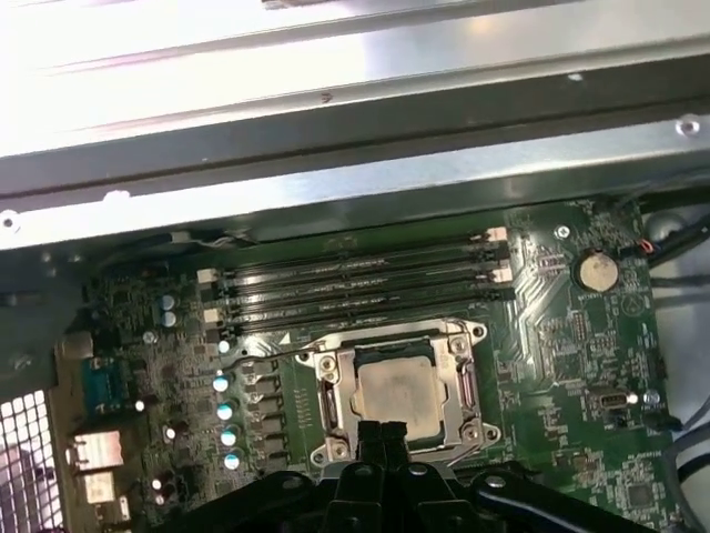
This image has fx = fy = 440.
From the camera, how far is pixel 94,366?
Answer:
23.2 cm
What depth does the camera see pixel 203,107 at?
Answer:
26.4 cm
Is pixel 85,509 nearer to the camera than pixel 250,190, or the other way round?
Answer:
pixel 250,190
